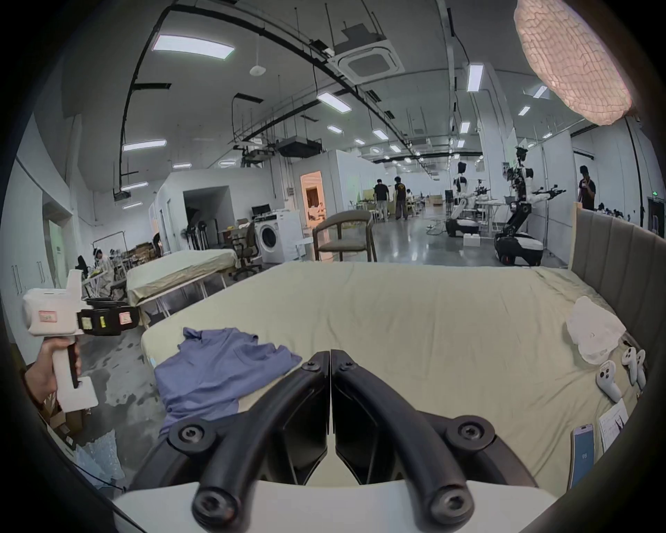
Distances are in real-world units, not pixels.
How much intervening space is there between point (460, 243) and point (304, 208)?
6.433 meters

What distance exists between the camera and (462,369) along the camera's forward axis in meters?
0.352

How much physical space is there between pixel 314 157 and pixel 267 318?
806.0 centimetres

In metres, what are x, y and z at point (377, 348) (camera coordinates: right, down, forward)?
(0.116, 0.216, 0.485)

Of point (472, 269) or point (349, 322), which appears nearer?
point (349, 322)

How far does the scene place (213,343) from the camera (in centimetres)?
55.2

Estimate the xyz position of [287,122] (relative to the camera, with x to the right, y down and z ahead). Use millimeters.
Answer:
(-1889, -5902, 6513)

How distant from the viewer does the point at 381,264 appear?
1127 mm

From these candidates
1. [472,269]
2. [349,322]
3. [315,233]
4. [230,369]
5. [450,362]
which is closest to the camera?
[450,362]

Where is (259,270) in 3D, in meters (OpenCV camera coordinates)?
(-1.191, 0.061, 3.063)

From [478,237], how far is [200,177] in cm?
840.4

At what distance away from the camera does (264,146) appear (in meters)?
6.495

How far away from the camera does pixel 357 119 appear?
6.349 meters

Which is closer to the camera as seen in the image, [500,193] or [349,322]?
[349,322]

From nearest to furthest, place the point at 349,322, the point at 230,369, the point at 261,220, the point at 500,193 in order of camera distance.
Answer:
1. the point at 230,369
2. the point at 349,322
3. the point at 261,220
4. the point at 500,193

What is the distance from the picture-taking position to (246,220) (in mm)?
7310

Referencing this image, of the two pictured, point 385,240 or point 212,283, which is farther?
point 385,240

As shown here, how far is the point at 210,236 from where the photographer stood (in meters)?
7.002

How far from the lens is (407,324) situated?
0.561m

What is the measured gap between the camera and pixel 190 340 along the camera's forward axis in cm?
56.3

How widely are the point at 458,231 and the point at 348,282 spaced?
3562mm

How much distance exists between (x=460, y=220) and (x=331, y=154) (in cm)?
553.4

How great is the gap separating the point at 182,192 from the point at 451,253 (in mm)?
7927
